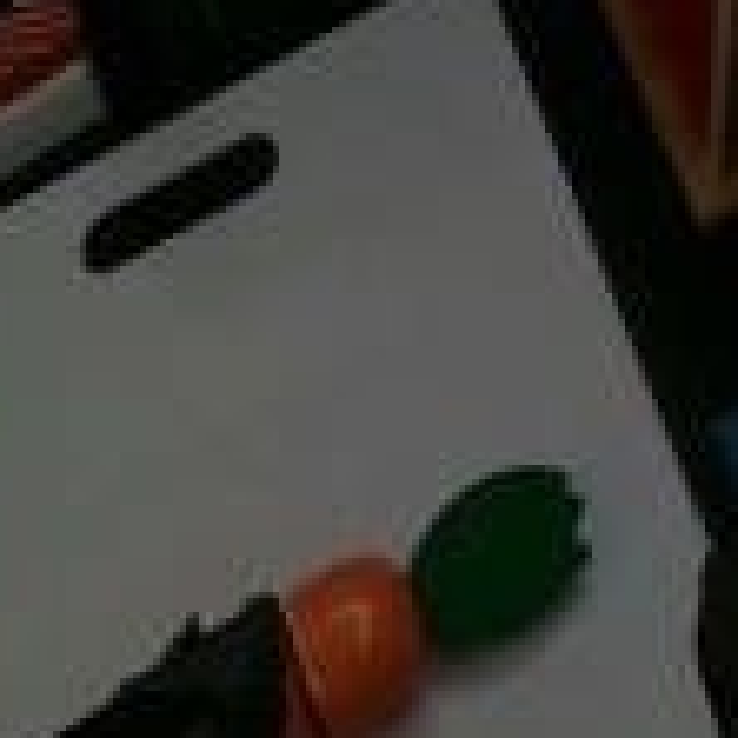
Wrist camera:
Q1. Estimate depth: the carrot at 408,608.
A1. Around 29.3 centimetres

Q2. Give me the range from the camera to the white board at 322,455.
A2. Around 35.5 centimetres

